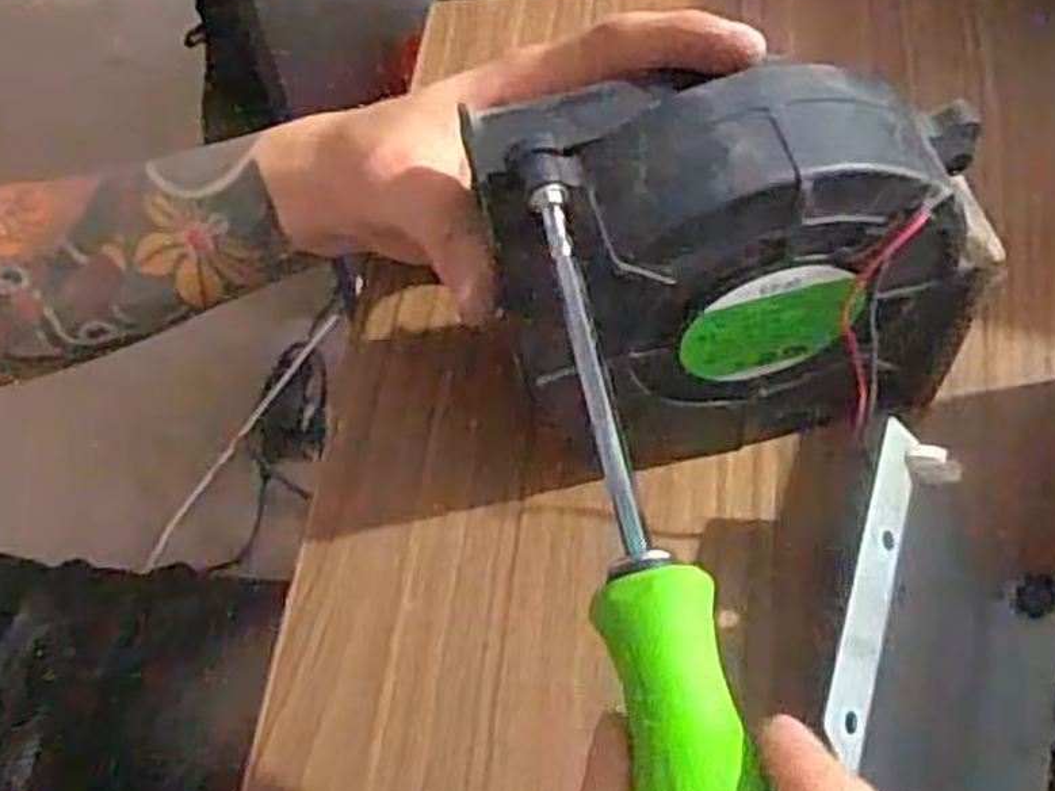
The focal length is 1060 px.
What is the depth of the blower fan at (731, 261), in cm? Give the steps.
Edge pixels: (502, 309), (981, 207)
Physical size ≈ 12.8 cm
Size in pixels = sqrt((981 - 502)^2 + (309 - 207)^2) = 490 px
Depth = focal length * physical size / size in pixels = 1060 * 12.8 / 490 = 27.7 cm
